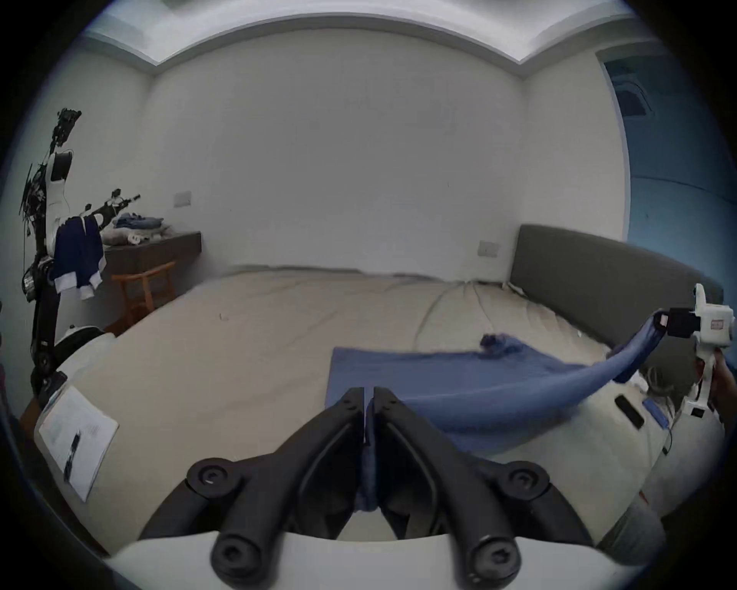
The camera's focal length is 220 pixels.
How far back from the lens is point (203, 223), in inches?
About 45.9 inches
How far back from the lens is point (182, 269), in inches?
About 49.3 inches
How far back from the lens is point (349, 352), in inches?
About 21.7 inches
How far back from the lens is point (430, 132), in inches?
About 43.0 inches
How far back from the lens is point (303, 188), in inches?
About 46.3 inches
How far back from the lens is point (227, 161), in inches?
About 41.2 inches
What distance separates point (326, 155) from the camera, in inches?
About 43.9 inches
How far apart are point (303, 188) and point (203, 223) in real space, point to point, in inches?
About 30.0 inches
